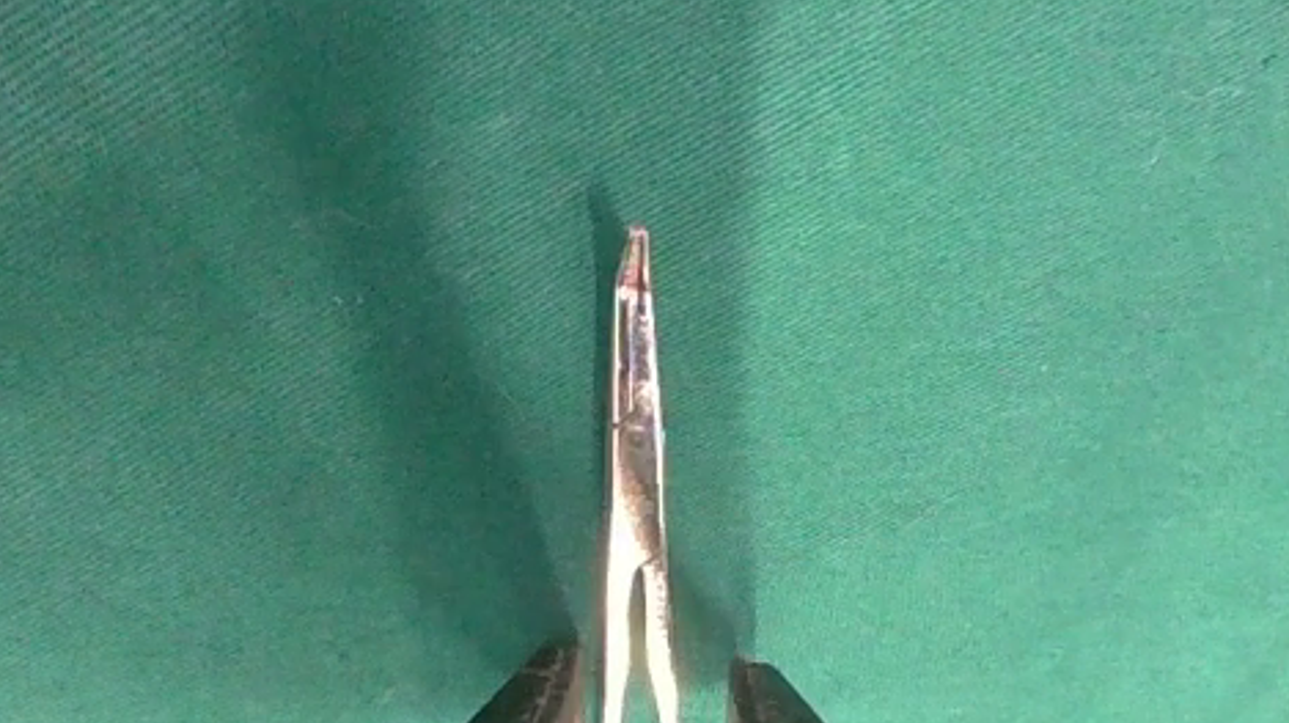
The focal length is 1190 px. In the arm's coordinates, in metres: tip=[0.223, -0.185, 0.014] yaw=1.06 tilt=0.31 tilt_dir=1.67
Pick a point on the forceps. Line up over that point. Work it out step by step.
Forceps: pixel (633, 457)
Spot straight below the gripper: (644, 668)
Gap right in the picture ≈ -0.001 m
Gap up in the picture ≈ 0.035 m
Picture right, in the arm's axes = (cos(yaw), sin(yaw)) = (cos(1.06), sin(1.06)) = (0.489, 0.872)
Picture up, in the arm's axes = (-sin(yaw), cos(yaw)) = (-0.872, 0.489)
Move = gap right · picture right + gap up · picture up = -0.001 · (0.489, 0.872) + 0.035 · (-0.872, 0.489) = (-0.031, 0.016) m
Goal = tip + move = (0.223, -0.185) + (-0.031, 0.016) = (0.192, -0.169) m
Length of the move = √((-0.031)² + 0.016²) = 0.035 m
Lined up to begin with (within 0.02 m)? 0.035 ≥ 0.02, so no
